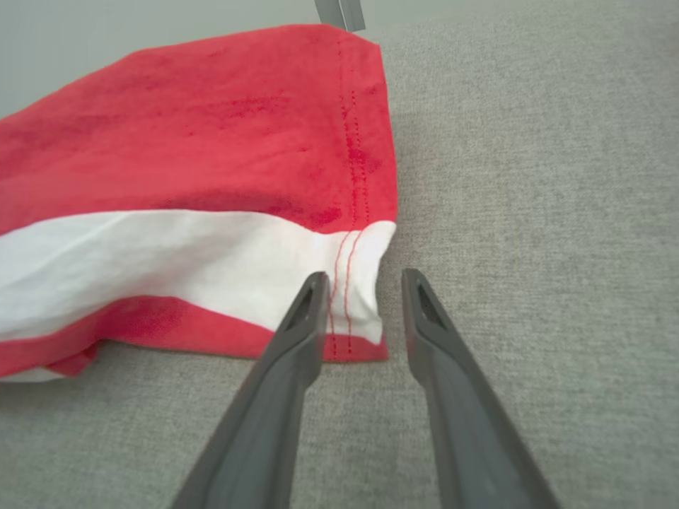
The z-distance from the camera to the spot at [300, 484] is 3.9 in.
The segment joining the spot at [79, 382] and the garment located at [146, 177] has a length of 3.5 in.
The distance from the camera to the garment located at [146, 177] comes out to 5.5 in.
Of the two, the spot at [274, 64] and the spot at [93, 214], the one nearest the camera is the spot at [93, 214].
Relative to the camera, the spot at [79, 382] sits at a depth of 5.6 in.
